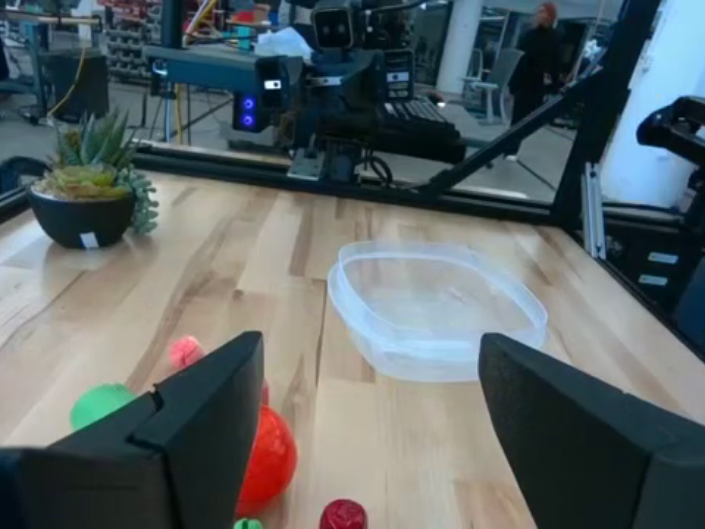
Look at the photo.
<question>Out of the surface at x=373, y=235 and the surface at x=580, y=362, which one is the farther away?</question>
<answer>The surface at x=373, y=235</answer>
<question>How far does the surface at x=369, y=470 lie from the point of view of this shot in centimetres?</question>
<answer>About 28.8 cm</answer>
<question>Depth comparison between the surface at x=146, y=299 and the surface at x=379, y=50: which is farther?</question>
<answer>The surface at x=379, y=50</answer>
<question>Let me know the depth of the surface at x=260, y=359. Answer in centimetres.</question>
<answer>About 9.9 cm</answer>
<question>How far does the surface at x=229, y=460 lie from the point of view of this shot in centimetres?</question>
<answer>About 8.0 cm</answer>
